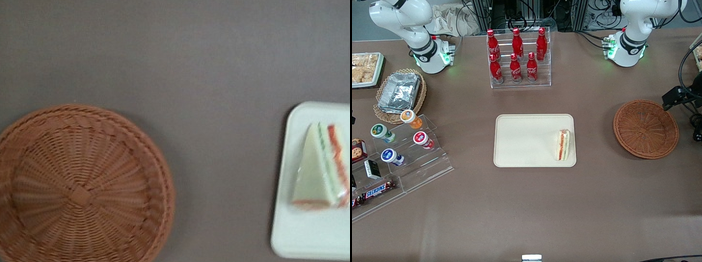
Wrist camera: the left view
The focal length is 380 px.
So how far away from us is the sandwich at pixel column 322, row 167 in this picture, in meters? 0.599 meters
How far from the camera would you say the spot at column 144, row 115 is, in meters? 0.595 meters
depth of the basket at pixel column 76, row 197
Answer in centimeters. 59.2 centimeters
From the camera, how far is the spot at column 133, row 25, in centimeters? 57.6 centimeters
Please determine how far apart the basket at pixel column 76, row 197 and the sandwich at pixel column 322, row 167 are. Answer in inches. 15.6 inches
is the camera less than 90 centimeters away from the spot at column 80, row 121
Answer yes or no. Yes
